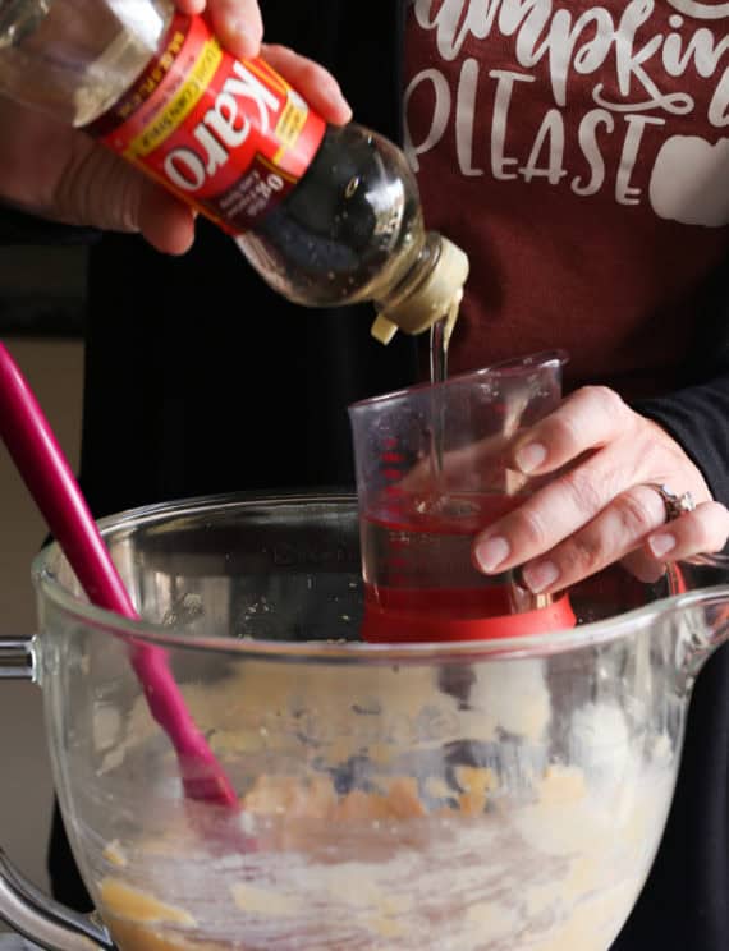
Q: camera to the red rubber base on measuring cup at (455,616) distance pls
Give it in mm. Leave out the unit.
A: 748
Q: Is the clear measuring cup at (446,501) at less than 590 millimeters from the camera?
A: No
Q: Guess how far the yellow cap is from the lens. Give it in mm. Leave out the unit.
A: 745
